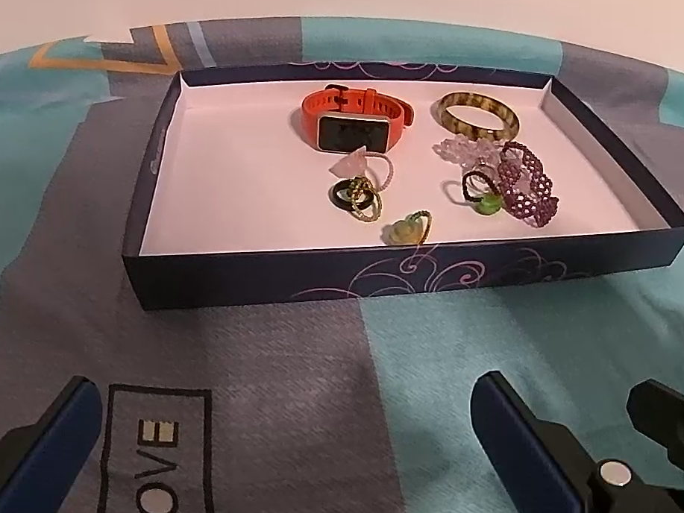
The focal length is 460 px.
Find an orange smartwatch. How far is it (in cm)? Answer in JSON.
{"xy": [344, 119], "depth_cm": 25.4}
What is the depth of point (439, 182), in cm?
25.1
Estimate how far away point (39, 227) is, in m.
0.23
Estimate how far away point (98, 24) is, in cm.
34.4
